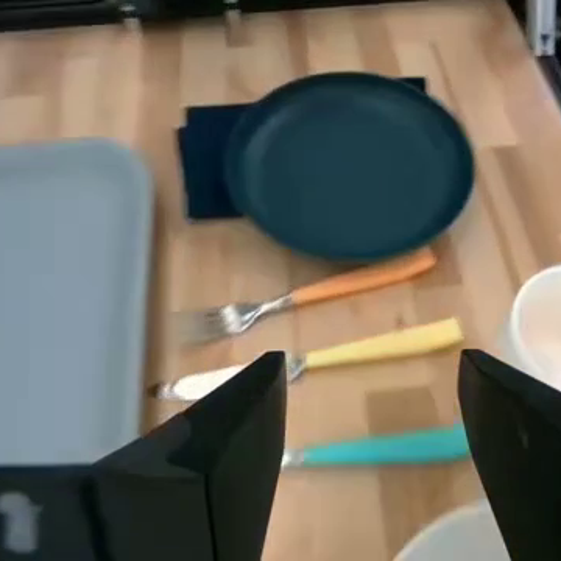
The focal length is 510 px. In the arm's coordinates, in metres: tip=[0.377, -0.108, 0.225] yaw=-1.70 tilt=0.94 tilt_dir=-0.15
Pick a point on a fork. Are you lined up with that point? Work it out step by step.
Fork: at (220, 321)
Spot straight below the gripper: (339, 533)
Gap right in the image ≈ -0.087 m
Gap up in the image ≈ 0.138 m
Image right, in the arm's axes = (cos(yaw), sin(yaw)) = (cos(-1.70), sin(-1.70)) = (-0.129, -0.992)
Image up, in the arm's axes = (-sin(yaw), cos(yaw)) = (0.992, -0.129)
Move = gap right × image right + gap up × image up = -0.087 × (-0.129, -0.992) + 0.138 × (0.992, -0.129) = (0.148, 0.069) m
New position = tip + move = (0.377, -0.108) + (0.148, 0.069) = (0.525, -0.039) m
Length of the move = √(0.148² + 0.069²) = 0.163 m
Lined up (within 0.02 m)? 0.163 ≥ 0.02, so no
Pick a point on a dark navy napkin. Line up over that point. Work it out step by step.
Dark navy napkin: at (201, 134)
Spot straight below the gripper: (339, 533)
Gap right in the image ≈ -0.123 m
Gap up in the image ≈ 0.318 m
Image right, in the arm's axes = (cos(yaw), sin(yaw)) = (cos(-1.70), sin(-1.70)) = (-0.129, -0.992)
Image up, in the arm's axes = (-sin(yaw), cos(yaw)) = (0.992, -0.129)
Move = gap right × image right + gap up × image up = -0.123 × (-0.129, -0.992) + 0.318 × (0.992, -0.129) = (0.331, 0.081) m
New position = tip + move = (0.377, -0.108) + (0.331, 0.081) = (0.708, -0.027) m
Length of the move = √(0.331² + 0.081²) = 0.341 m
Lined up before moving (within 0.02 m)? 0.341 ≥ 0.02, so no
